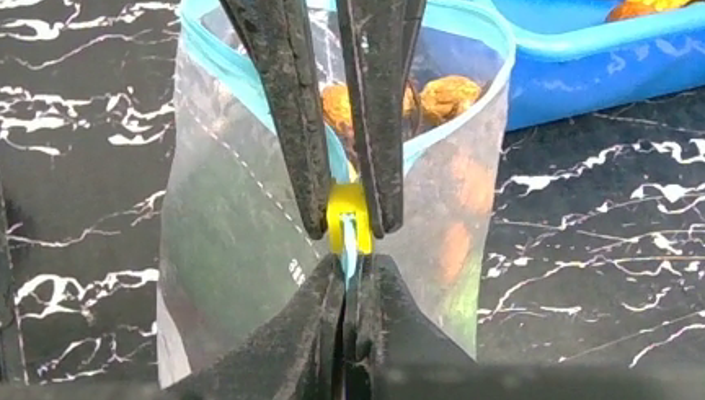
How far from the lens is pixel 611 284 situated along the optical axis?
0.467 meters

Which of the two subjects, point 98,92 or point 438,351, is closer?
point 438,351

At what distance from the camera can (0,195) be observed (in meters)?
0.452

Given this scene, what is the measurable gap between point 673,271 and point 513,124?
151 mm

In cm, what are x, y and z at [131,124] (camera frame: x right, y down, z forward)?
(-15.1, -5.2, 49.2)

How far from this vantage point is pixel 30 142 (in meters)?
0.475

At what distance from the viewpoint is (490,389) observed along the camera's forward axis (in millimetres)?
34

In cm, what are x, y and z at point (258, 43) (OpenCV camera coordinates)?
(-1.5, -2.6, 11.8)

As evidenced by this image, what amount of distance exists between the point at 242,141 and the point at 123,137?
0.322 meters

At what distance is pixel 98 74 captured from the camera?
20.17 inches

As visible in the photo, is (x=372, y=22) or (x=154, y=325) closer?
(x=372, y=22)

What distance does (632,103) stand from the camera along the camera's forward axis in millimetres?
561

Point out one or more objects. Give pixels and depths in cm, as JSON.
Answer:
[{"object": "yellow slider", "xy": [346, 216], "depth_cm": 13.1}, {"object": "bag", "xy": [235, 178], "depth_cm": 19.4}]

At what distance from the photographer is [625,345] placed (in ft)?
1.456

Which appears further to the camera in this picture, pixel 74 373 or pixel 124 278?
pixel 124 278

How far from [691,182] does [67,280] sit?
0.441 meters

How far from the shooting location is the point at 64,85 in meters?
0.504
